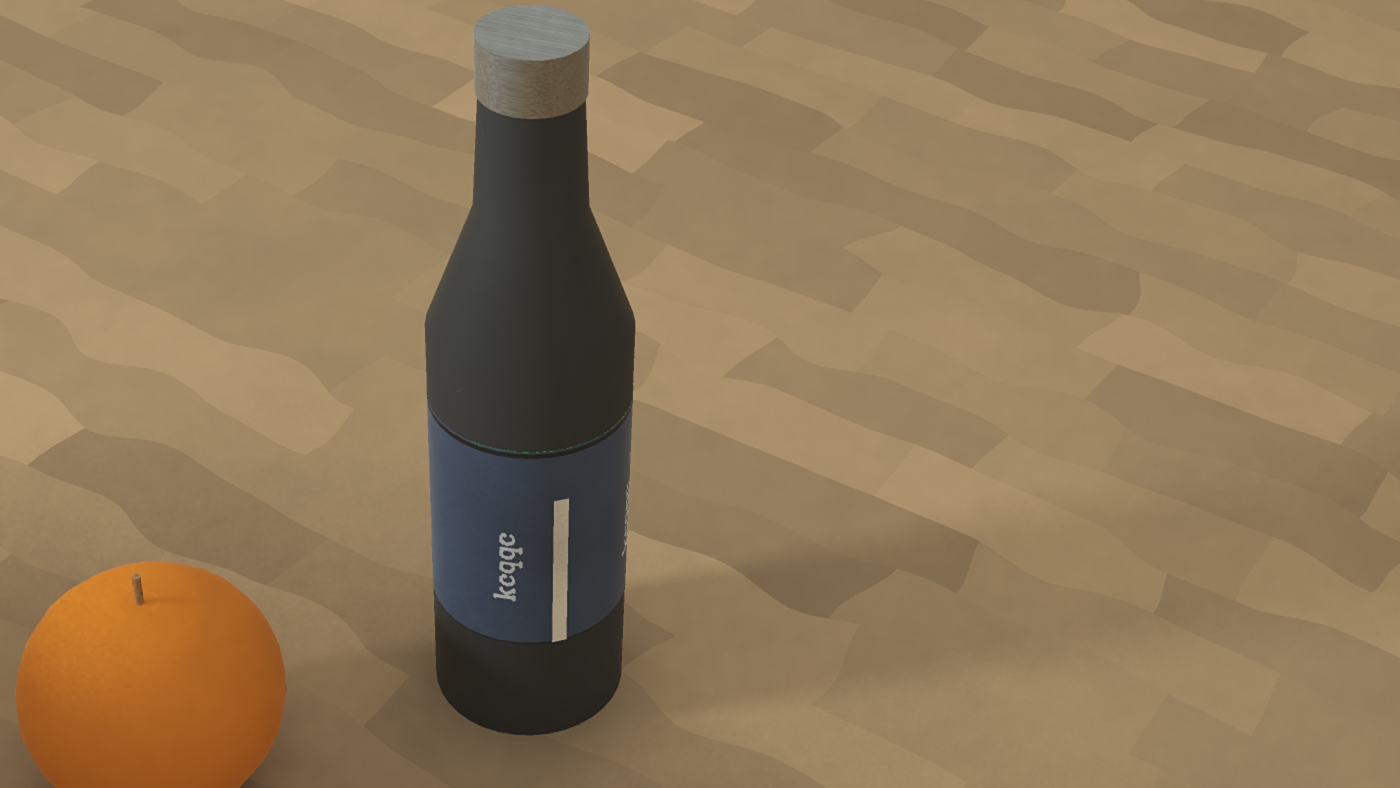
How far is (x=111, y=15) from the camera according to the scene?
102.3 centimetres

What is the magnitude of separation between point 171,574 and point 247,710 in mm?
46

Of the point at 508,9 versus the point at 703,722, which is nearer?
the point at 508,9

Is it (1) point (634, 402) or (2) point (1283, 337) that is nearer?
(1) point (634, 402)

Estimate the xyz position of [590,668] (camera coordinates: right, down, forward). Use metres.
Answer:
(-0.034, 0.085, 0.665)

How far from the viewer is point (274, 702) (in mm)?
622

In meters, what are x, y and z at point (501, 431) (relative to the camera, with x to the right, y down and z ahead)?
(-0.055, 0.010, 0.597)

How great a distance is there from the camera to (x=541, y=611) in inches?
25.17

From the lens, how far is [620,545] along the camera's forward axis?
2.127 feet

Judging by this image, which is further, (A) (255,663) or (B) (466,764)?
(B) (466,764)

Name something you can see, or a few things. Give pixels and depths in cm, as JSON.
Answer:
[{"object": "bottle", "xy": [529, 401], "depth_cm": 59.0}]

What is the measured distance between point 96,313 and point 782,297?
0.271 metres

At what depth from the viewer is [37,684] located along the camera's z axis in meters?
0.602

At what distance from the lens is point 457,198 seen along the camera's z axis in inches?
35.91

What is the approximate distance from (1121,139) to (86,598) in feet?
1.801

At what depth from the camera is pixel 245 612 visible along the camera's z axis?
24.54 inches

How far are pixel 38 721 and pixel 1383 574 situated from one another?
17.83 inches

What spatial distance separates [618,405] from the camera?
0.610m
